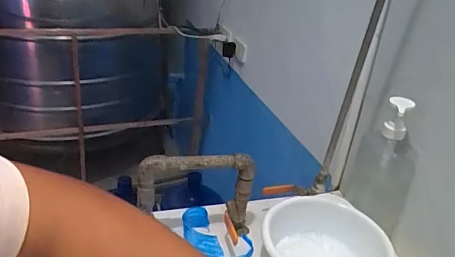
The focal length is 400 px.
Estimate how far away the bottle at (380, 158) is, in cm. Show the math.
Opposite edges: (405, 97), (369, 216)
True size ≈ 22.0 cm
Apparent size = √((405 - 369)² + (216 - 97)²) = 124 px
Depth = focal length × true size / apparent size = 400 × 22.0 / 124 = 71.0 cm
